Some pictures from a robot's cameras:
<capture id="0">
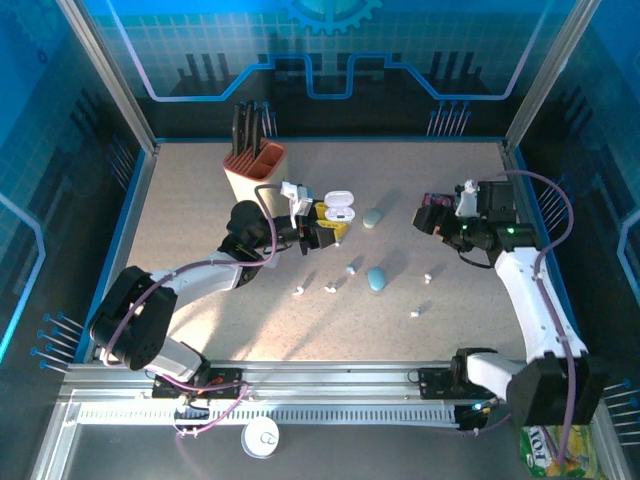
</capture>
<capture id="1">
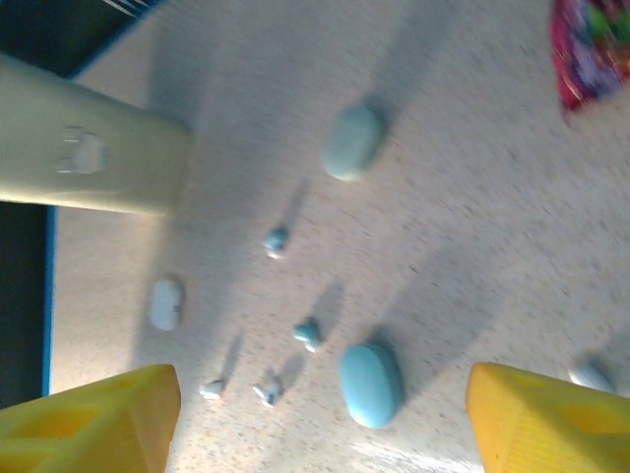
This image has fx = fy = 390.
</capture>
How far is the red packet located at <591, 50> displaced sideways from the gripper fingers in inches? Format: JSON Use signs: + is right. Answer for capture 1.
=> {"right_in": 5.6}
